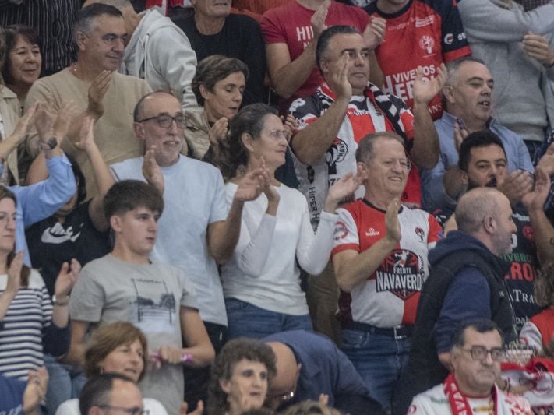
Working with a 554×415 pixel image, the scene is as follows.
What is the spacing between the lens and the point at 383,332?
18.8 meters

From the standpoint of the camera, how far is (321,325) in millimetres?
19229

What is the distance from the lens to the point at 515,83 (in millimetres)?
21939

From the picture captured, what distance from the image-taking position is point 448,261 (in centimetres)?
1808

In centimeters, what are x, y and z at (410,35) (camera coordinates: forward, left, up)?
(2152, -65, 84)

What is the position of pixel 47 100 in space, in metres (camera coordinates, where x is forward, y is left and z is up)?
(19.45, 1.01, 0.47)

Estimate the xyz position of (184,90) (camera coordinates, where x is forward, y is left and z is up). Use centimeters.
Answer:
(2034, 43, 54)

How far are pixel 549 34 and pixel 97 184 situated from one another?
409 centimetres

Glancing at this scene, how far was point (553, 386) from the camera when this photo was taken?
1775cm

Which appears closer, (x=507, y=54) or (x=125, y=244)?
(x=125, y=244)

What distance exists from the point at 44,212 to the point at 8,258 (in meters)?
0.83

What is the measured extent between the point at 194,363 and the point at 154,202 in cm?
70

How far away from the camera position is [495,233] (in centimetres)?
1853

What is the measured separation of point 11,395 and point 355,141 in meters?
4.43

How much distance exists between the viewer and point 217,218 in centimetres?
1873

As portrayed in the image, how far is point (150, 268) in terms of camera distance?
17681mm

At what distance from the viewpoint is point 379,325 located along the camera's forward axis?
61.6 feet

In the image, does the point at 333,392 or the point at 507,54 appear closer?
the point at 333,392

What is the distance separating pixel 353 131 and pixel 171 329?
119 inches

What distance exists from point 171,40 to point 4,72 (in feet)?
2.59
